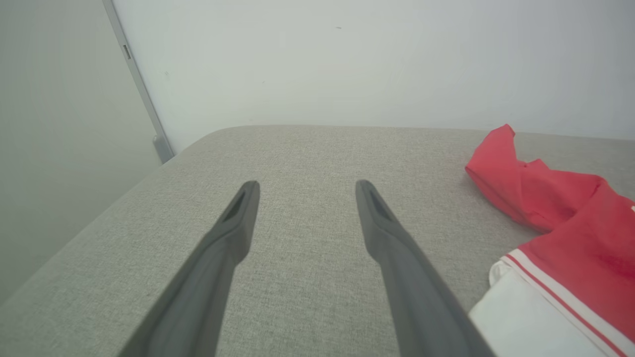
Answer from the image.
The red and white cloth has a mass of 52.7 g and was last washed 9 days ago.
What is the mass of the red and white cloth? The red and white cloth has a mass of 52.7 g.
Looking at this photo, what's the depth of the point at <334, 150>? Approximately 38.4 cm.
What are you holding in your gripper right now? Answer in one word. Nothing
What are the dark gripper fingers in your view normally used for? They are normally used for grasping and holding objects.
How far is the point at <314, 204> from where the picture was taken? Approximately 27.5 cm.
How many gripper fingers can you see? Two gripper fingers
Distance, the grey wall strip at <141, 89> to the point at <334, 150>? Approximately 68.6 cm.
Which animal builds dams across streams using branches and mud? Beavers build dams across streams using branches and mud.
